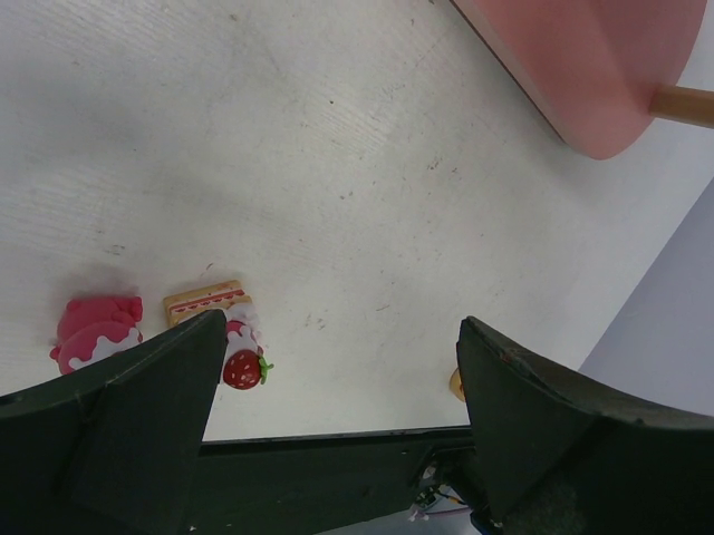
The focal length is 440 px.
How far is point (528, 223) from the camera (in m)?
0.455
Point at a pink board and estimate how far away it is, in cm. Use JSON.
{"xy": [591, 60], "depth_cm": 33.2}
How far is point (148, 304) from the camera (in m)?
0.253
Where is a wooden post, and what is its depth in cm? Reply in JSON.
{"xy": [683, 105], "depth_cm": 40.5}
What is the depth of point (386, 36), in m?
0.258
